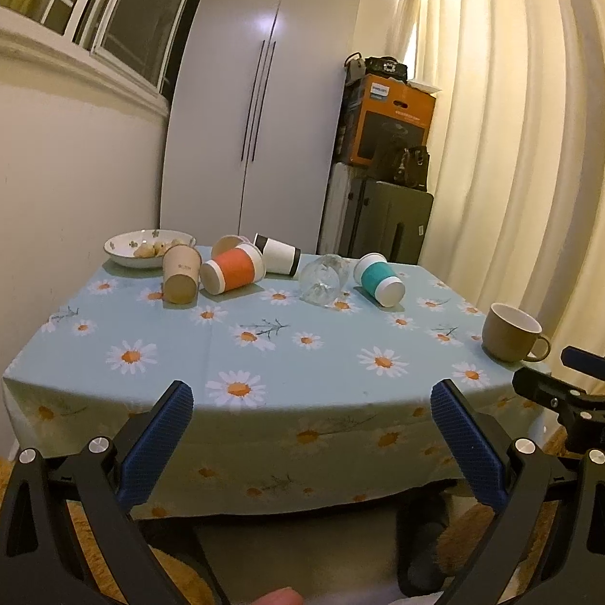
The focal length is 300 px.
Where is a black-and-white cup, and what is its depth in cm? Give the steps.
Pixel: (277, 260)
Opposite edges: (270, 273), (279, 241)
Span in pixels = √((279 − 270)² + (273 − 241)²) = 33 px
Physical span ≈ 6.3 cm
Depth = focal length × physical span ÷ span in pixels = 300 × 6.3 ÷ 33 = 57.3 cm
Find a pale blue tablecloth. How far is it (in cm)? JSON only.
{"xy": [312, 345], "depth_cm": 37.7}
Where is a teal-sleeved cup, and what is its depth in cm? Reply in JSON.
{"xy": [378, 279], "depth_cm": 51.4}
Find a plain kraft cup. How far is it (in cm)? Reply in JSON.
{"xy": [180, 279], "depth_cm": 39.2}
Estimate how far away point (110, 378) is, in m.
0.247
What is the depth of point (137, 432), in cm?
7.2
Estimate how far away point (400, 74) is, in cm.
122.2
